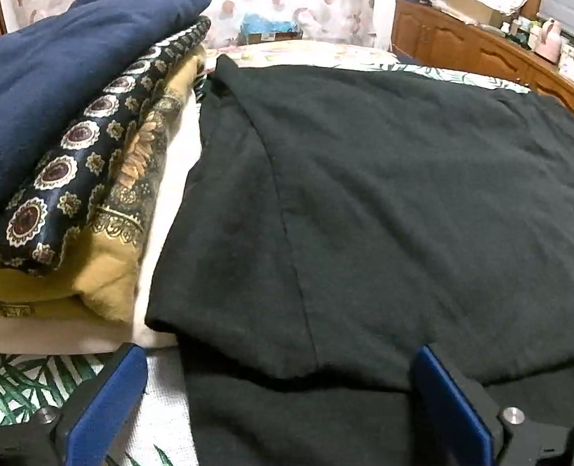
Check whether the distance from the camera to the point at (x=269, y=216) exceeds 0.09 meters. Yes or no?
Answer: Yes
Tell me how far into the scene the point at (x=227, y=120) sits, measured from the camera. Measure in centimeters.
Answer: 18.9 centimeters
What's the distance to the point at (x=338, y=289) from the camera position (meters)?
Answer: 0.121 meters
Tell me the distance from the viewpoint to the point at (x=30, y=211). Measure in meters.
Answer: 0.073 meters
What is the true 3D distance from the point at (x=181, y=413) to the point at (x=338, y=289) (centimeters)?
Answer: 7.5 centimeters
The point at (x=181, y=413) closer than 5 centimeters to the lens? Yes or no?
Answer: No
